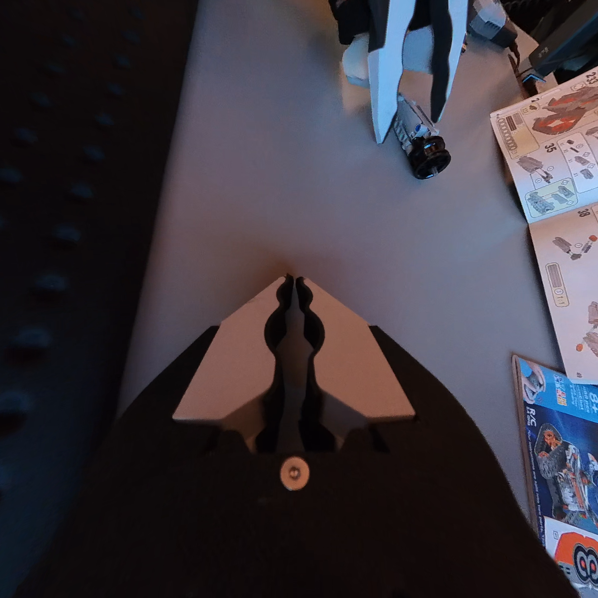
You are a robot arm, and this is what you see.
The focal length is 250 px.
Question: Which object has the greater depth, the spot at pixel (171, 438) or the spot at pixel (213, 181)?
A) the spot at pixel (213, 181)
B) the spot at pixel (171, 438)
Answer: A

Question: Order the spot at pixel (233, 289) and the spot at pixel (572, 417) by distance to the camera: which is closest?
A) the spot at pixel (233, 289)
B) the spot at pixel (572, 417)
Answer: A

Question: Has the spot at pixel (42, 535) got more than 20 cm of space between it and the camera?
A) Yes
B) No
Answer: B

